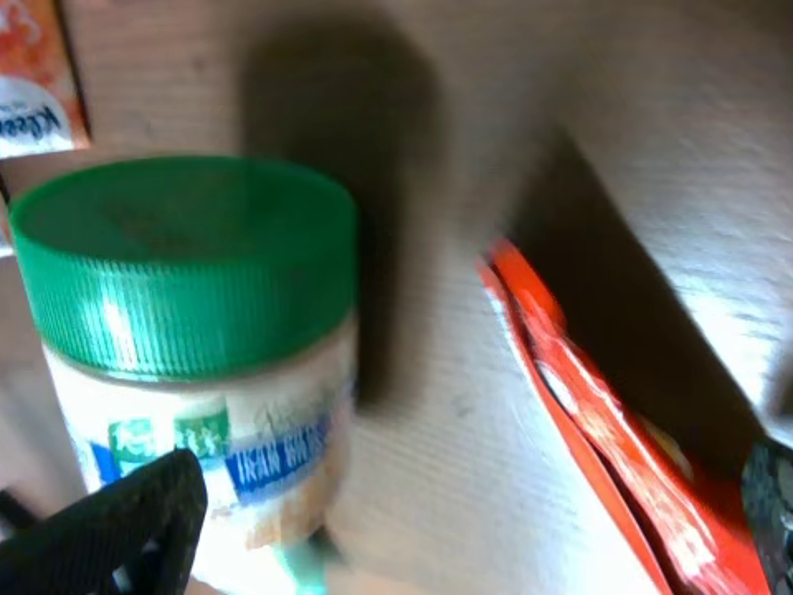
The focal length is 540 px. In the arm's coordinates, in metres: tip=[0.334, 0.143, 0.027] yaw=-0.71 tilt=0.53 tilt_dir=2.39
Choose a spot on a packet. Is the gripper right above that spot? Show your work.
Packet: at (10, 108)
Where the gripper would land: (534, 402)
Error right in the image ≈ -0.178 m
Error up in the image ≈ 0.057 m
Image right, in the arm's axes = (cos(yaw), sin(yaw)) = (cos(-0.71), sin(-0.71)) = (0.758, -0.652)
Image up, in the arm's axes = (-sin(yaw), cos(yaw)) = (0.652, 0.758)
Move = error right × image right + error up × image up = -0.178 × (0.758, -0.652) + 0.057 × (0.652, 0.758) = (-0.098, 0.159) m
Target = tip + move = (0.334, 0.143) + (-0.098, 0.159) = (0.236, 0.302) m
Length of the move = √((-0.098)² + 0.159²) = 0.187 m
Lined up (within 0.02 m)? 0.187 ≥ 0.02, so no
